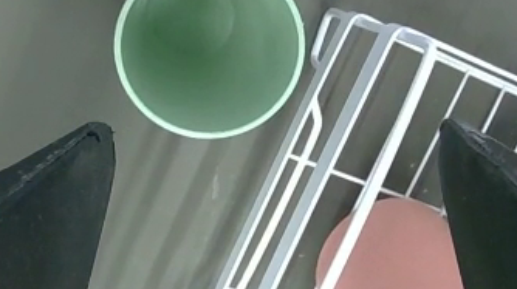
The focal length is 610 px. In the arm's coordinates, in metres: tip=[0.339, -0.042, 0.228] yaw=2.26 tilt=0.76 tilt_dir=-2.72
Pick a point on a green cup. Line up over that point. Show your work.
Green cup: at (208, 37)
Going straight down, the gripper lands at: (189, 43)
Offset right in the image ≈ 0.011 m
Offset up in the image ≈ 0.002 m
Image right, in the arm's axes = (cos(yaw), sin(yaw)) = (cos(2.26), sin(2.26)) = (-0.636, 0.772)
Image up, in the arm's axes = (-sin(yaw), cos(yaw)) = (-0.772, -0.636)
Move = offset right × image right + offset up × image up = 0.011 × (-0.636, 0.772) + 0.002 × (-0.772, -0.636) = (-0.009, 0.007) m
New position = tip + move = (0.339, -0.042) + (-0.009, 0.007) = (0.330, -0.035) m
Length of the move = √((-0.009)² + 0.007²) = 0.011 m
Lined up already (within 0.02 m)? 0.011 < 0.02, so yes
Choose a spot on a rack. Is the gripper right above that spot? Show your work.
Rack: at (390, 81)
Going straight down, the gripper lands at: (189, 43)
Offset right in the image ≈ 0.125 m
Offset up in the image ≈ -0.028 m
Image right, in the arm's axes = (cos(yaw), sin(yaw)) = (cos(2.26), sin(2.26)) = (-0.636, 0.772)
Image up, in the arm's axes = (-sin(yaw), cos(yaw)) = (-0.772, -0.636)
Move = offset right × image right + offset up × image up = 0.125 × (-0.636, 0.772) + (-0.028) × (-0.772, -0.636) = (-0.058, 0.114) m
New position = tip + move = (0.339, -0.042) + (-0.058, 0.114) = (0.281, 0.072) m
Length of the move = √((-0.058)² + 0.114²) = 0.128 m
Lined up (within 0.02 m)? 0.128 ≥ 0.02, so no
